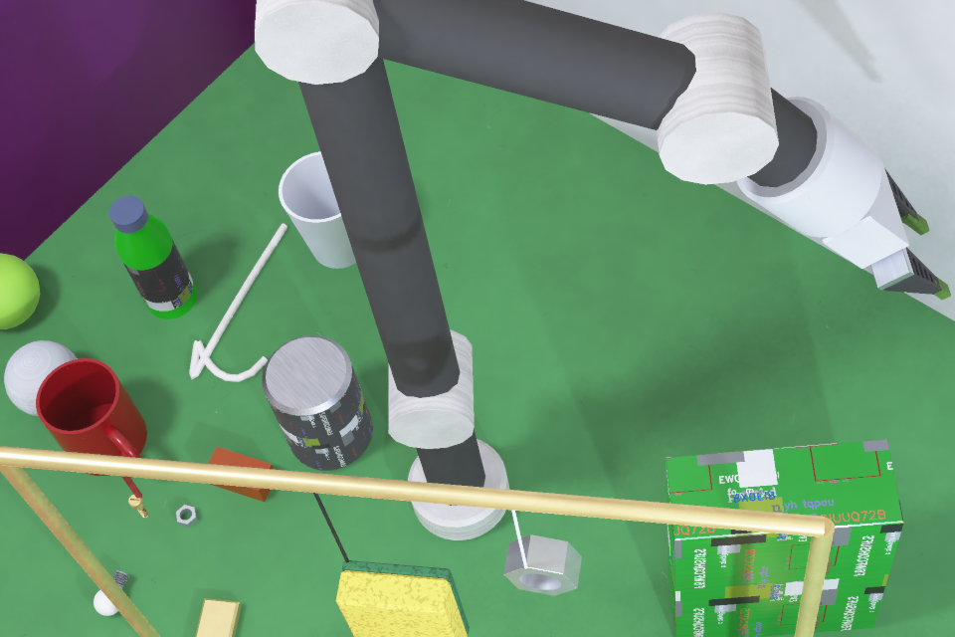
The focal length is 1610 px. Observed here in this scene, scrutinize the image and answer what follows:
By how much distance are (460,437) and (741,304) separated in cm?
35.3

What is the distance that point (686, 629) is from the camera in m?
1.237

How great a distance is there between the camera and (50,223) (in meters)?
1.761

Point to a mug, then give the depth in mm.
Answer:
(85, 404), 1416 mm

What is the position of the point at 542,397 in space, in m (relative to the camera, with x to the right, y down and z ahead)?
(0.056, 0.068, 1.387)

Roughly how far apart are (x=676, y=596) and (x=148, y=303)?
0.565 meters

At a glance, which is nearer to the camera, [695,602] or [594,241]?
[695,602]

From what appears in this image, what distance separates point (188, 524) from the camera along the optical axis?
1354 millimetres

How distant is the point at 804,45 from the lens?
4.058ft

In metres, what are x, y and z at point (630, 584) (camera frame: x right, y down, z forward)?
(0.122, 0.213, 1.292)

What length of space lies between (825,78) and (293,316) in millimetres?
517

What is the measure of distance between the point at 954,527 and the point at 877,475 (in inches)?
9.00

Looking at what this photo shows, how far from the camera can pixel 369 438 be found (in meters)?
1.374

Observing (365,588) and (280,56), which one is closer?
(280,56)

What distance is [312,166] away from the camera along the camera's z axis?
1441mm

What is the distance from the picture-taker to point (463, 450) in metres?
1.232

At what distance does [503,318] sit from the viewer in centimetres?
143.1

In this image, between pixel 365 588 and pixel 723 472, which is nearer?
pixel 365 588
